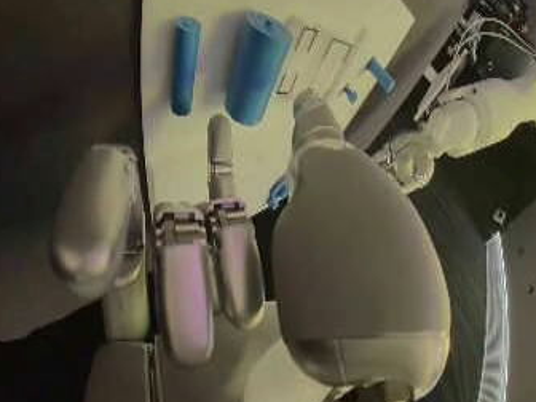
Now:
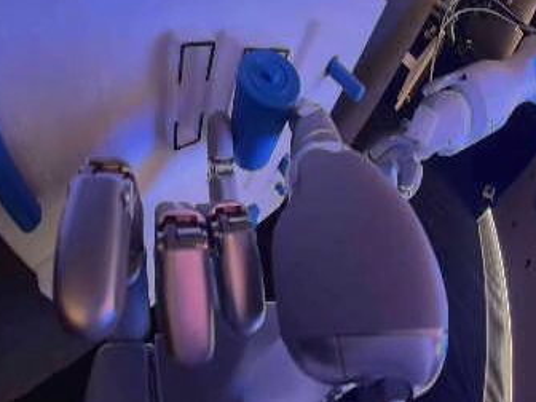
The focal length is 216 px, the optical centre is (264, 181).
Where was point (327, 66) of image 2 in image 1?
[368, 63]
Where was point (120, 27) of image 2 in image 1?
[270, 5]
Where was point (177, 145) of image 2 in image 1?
[277, 91]
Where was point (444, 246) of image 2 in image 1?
[451, 259]
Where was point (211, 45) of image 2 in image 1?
[313, 31]
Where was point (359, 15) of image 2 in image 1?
[393, 27]
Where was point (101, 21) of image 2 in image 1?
out of view
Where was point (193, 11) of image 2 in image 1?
[305, 8]
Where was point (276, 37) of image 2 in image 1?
[341, 35]
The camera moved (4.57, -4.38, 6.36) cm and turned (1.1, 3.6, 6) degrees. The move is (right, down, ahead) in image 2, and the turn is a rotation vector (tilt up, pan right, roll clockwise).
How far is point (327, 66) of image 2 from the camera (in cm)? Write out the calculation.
Same point in image 1: (368, 63)
Lens distortion: too large to triangulate
Estimated depth ≈ 21.2 cm
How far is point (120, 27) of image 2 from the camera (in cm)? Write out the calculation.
Same point in image 1: (270, 5)
Lens distortion: too large to triangulate
Estimated depth ≈ 6.9 cm
